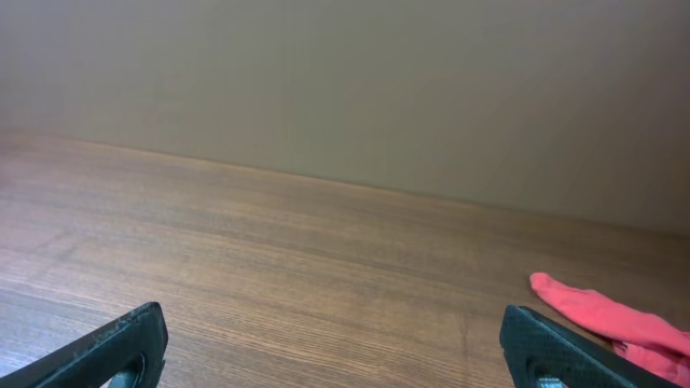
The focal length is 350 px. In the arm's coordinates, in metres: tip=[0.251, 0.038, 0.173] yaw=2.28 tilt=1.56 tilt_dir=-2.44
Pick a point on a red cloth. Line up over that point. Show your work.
Red cloth: pixel (650, 343)
Going straight down, the gripper lands: below the picture
Offset right in the picture ≈ 0.311 m
Offset up in the picture ≈ 0.168 m
Picture right, in the arm's axes = (cos(yaw), sin(yaw)) = (cos(2.28), sin(2.28)) = (-0.651, 0.759)
Picture up, in the arm's axes = (-sin(yaw), cos(yaw)) = (-0.759, -0.651)
Move = offset right × picture right + offset up × picture up = 0.311 × (-0.651, 0.759) + 0.168 × (-0.759, -0.651) = (-0.330, 0.127) m
Target = tip + move = (0.251, 0.038) + (-0.330, 0.127) = (-0.079, 0.165) m
Distance to move = √((-0.330)² + 0.127²) = 0.354 m
Lined up before the move (within 0.02 m)? 0.354 ≥ 0.02, so no
